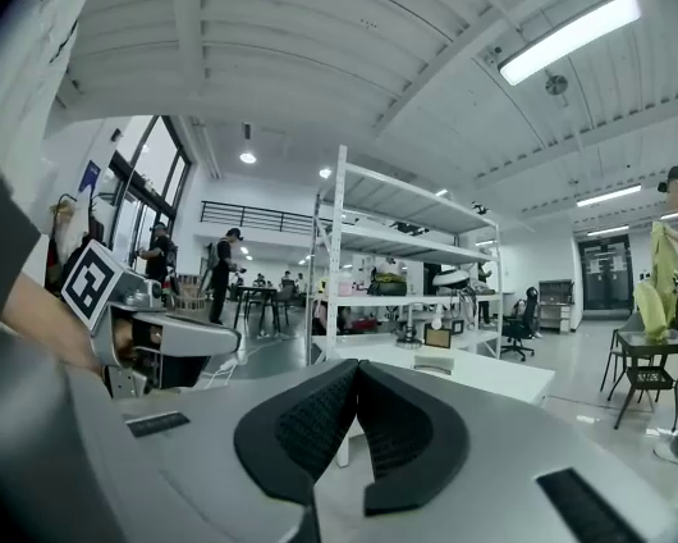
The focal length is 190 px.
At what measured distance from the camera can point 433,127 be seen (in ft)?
5.58

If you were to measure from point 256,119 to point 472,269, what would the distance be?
3.21m

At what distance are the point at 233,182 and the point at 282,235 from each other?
2678mm

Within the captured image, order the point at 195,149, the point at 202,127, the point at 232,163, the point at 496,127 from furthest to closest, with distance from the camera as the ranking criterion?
the point at 232,163 > the point at 195,149 > the point at 202,127 > the point at 496,127

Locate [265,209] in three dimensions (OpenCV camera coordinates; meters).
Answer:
(-2.613, -2.148, 6.438)

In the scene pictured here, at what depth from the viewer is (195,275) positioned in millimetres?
4190

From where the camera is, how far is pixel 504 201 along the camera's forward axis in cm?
290.4

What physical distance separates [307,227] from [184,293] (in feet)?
14.27

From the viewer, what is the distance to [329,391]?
8.1 centimetres

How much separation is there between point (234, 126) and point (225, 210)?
3050 millimetres

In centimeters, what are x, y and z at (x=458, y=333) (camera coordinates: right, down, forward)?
(115.5, 62.5, 163.5)

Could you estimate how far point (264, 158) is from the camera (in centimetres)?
519.8

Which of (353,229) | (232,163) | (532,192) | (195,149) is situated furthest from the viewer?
(232,163)

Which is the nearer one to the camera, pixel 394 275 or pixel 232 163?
pixel 394 275

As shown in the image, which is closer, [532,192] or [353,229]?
[353,229]

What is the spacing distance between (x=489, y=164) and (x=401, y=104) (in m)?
1.77

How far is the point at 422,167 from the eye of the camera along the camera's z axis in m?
2.39

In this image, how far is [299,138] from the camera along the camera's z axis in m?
4.33

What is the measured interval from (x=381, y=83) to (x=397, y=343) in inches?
84.24

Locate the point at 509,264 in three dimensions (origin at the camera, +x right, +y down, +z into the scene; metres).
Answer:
(4.475, -0.137, 3.947)

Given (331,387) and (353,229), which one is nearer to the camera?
(331,387)

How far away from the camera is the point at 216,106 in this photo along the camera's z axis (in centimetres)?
157.0

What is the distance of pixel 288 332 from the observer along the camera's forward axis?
3.12 m
